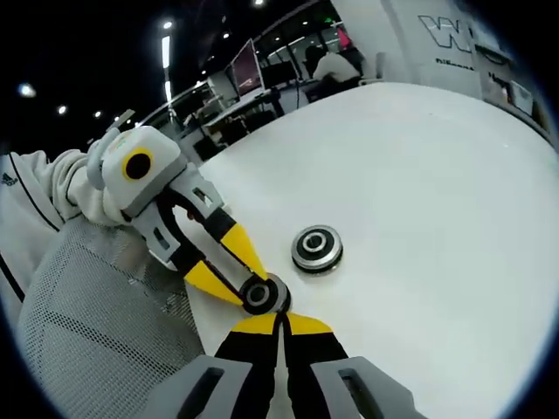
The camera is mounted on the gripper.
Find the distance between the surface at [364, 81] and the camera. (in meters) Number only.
1.395

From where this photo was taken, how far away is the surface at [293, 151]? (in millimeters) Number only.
334

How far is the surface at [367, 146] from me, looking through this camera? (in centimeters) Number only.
25.9

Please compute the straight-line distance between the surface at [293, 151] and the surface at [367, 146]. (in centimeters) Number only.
14.0

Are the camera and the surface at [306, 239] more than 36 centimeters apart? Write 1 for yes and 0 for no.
0

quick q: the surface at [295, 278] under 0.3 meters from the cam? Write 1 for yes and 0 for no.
1

